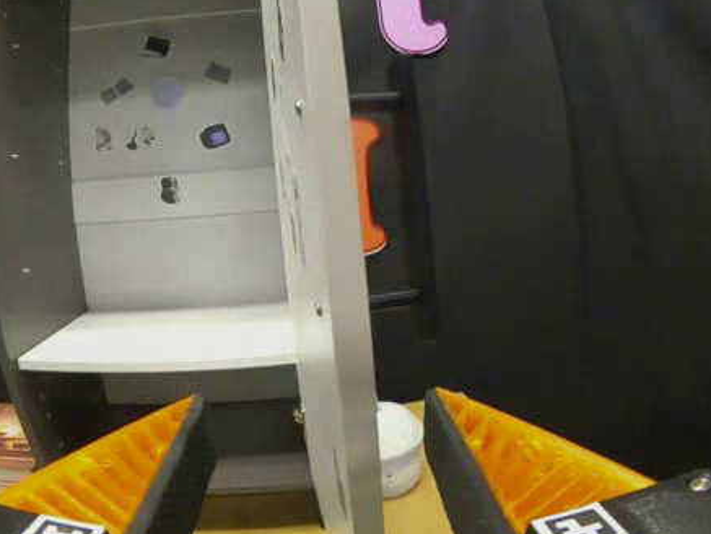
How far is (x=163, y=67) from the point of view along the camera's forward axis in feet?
2.467

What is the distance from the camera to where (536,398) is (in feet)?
3.787

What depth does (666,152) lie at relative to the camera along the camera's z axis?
0.921 m

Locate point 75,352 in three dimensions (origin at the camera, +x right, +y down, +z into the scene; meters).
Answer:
(-0.339, 0.137, 0.575)

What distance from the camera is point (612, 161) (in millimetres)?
1045

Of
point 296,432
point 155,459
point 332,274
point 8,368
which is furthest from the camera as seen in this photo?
point 296,432

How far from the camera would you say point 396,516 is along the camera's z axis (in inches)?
25.12

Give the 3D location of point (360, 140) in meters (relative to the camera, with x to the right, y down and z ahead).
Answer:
(0.011, -0.275, 0.976)

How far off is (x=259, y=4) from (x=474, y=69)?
0.507 meters

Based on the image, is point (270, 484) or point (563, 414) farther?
point (563, 414)

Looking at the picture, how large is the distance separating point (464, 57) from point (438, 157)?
264 mm

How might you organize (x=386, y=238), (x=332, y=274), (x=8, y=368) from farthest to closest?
(x=386, y=238), (x=8, y=368), (x=332, y=274)

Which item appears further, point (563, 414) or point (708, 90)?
point (563, 414)

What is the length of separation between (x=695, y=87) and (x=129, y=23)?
1.088 meters

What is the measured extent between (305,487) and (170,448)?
0.542m

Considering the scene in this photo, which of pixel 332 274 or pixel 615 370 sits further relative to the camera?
pixel 615 370

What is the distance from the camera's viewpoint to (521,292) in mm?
1113

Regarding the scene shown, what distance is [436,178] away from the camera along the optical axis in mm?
1036

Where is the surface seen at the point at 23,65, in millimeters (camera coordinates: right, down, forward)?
(-453, -288, 548)

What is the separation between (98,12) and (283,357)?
70.8 cm

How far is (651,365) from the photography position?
3.298 ft

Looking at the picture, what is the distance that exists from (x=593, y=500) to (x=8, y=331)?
62.9 cm

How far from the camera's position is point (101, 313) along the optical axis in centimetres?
77.8
